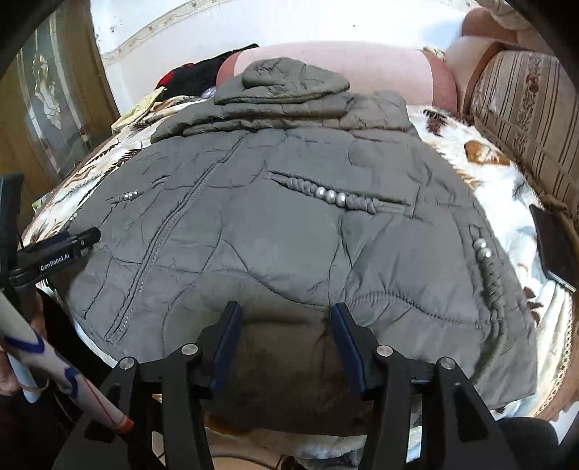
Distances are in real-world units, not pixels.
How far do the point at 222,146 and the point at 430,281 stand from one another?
0.959 feet

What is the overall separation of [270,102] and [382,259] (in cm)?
30.0

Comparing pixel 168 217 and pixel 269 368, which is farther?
pixel 168 217

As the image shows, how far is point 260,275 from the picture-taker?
131mm

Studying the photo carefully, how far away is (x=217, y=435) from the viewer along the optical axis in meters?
0.12

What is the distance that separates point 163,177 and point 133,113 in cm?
89.6

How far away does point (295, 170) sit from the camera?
7.95 inches

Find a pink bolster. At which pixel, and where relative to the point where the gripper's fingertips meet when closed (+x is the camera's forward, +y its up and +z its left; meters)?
(344,62), offset (0.320, 0.572, -0.164)

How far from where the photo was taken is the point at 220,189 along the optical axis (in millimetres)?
194

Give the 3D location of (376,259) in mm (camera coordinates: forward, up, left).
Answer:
(127, -6, -55)

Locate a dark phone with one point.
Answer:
(554, 246)

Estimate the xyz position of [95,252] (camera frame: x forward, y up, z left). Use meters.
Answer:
(0.164, -0.003, 0.193)

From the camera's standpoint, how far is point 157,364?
0.07 m

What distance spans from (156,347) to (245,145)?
258 mm

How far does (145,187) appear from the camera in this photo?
0.762ft

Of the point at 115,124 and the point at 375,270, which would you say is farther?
the point at 115,124

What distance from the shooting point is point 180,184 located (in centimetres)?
21.1

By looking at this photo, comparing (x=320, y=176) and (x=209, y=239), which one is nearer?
(x=209, y=239)

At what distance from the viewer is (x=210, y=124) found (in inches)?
12.76
